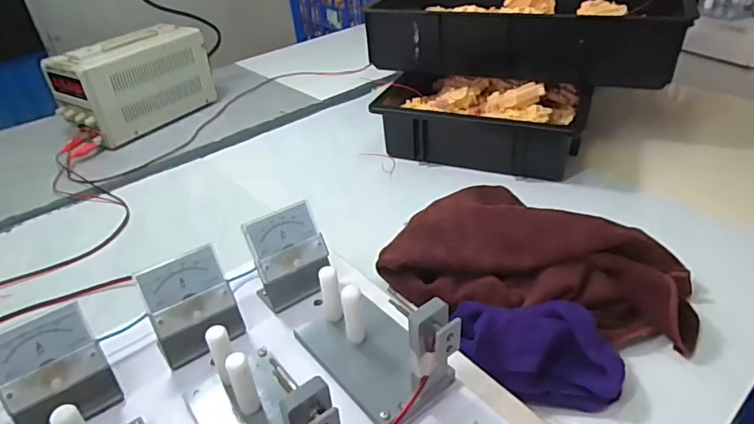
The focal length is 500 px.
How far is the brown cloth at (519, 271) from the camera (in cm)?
53.3
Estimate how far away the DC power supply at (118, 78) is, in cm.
90.8
